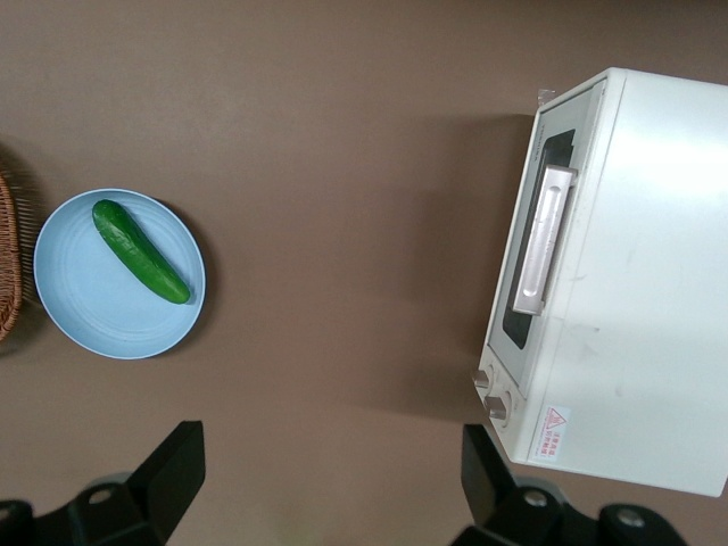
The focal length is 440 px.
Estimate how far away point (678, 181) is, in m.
0.357
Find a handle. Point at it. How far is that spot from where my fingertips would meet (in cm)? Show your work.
Where the fingertips would meet: at (341, 424), depth ~ 15.5 cm
Handle: at (557, 182), depth ~ 37.7 cm
Ahead = object depth - fingertip depth = 37.7 - 15.5 = 22.2 cm
Right of the fingertips ~ 17.3 cm
Down from the fingertips ~ -13.2 cm
Total distance = sqrt(ahead**2 + right**2 + down**2) = sqrt(22.2**2 + 17.3**2 + (-13.2)**2) = 31.1 cm
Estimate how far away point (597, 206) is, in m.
0.364
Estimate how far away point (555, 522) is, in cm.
8.7
